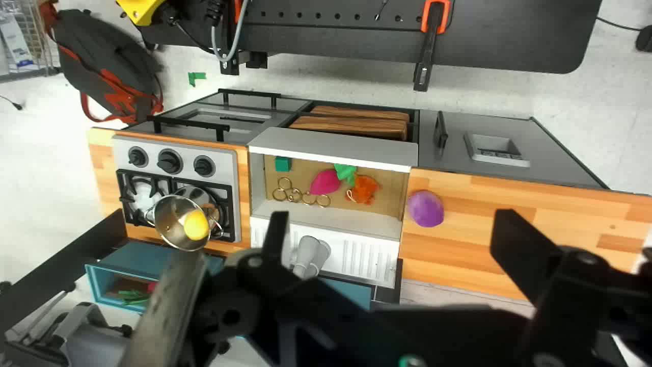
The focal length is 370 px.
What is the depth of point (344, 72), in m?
1.23
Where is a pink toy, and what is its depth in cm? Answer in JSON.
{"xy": [324, 185], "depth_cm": 82.1}
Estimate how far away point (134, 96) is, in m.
1.30
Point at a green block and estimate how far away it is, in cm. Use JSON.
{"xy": [281, 161], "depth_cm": 83.5}
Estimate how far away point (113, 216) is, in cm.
90.9
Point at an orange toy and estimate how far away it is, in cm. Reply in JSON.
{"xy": [360, 194], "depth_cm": 81.4}
